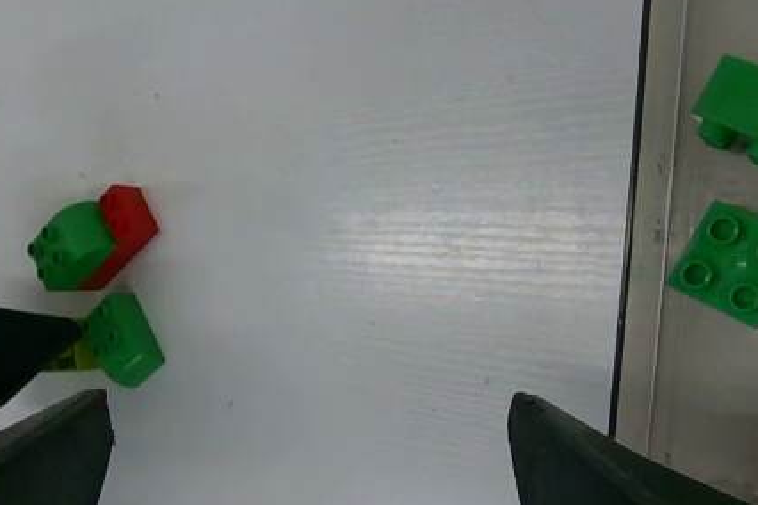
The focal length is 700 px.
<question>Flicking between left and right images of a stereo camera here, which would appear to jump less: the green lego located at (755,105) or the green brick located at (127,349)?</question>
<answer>the green brick</answer>
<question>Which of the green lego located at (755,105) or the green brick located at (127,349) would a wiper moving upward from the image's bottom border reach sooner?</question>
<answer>the green brick</answer>
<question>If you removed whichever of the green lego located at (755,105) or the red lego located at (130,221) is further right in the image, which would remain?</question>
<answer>the red lego</answer>
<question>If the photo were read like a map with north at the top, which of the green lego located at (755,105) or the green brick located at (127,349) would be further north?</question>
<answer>the green lego</answer>
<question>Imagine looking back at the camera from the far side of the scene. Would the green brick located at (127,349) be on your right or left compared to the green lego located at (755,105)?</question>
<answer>right</answer>
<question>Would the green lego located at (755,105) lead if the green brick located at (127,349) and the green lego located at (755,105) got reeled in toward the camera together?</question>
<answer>yes</answer>
